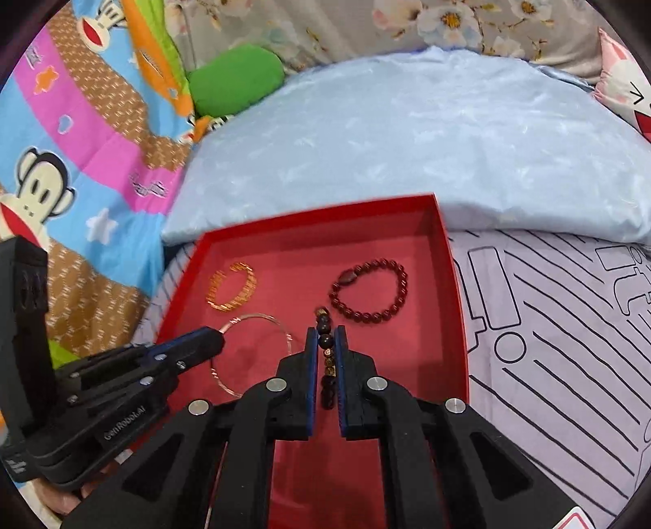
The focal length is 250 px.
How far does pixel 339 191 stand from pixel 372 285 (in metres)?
0.101

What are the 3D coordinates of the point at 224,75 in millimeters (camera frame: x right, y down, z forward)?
(-336, -651, 587)

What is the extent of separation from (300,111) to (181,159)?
0.273 meters

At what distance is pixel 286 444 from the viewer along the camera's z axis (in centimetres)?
15.0

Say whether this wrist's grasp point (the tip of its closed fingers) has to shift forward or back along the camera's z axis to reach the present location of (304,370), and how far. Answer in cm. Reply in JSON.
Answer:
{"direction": "back", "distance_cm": 3.7}

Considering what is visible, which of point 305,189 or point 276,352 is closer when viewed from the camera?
point 276,352

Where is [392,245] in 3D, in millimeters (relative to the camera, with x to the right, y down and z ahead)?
(60, -25, 222)

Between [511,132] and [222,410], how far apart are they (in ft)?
1.289

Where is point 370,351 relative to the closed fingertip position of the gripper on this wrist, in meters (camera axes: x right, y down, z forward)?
(0.030, 0.020, 0.046)

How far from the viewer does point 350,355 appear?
9.9 centimetres

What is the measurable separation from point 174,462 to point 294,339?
15.9 centimetres

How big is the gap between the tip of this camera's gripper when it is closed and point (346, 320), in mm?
68

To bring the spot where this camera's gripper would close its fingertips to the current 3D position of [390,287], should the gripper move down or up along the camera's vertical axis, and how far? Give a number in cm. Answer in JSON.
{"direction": "up", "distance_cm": 2.5}

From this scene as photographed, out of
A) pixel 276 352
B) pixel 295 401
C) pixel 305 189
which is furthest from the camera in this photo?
pixel 305 189

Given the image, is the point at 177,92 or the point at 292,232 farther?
the point at 177,92

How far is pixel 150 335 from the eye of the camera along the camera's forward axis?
0.261 metres

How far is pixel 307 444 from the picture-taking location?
14.7 cm

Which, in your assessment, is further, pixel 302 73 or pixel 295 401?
pixel 302 73

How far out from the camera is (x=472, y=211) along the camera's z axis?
18.5cm

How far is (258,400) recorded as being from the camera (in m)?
0.072

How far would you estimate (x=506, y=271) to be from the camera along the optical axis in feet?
0.561

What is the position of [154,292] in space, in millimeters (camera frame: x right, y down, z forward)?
(-268, 29, 327)

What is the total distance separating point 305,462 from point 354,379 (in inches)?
4.29

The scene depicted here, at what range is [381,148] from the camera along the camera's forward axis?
0.267 metres

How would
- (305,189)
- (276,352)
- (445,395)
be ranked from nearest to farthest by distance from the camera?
(445,395) → (276,352) → (305,189)

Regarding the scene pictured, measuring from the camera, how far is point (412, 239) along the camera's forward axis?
21.9 cm

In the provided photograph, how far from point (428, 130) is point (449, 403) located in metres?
0.315
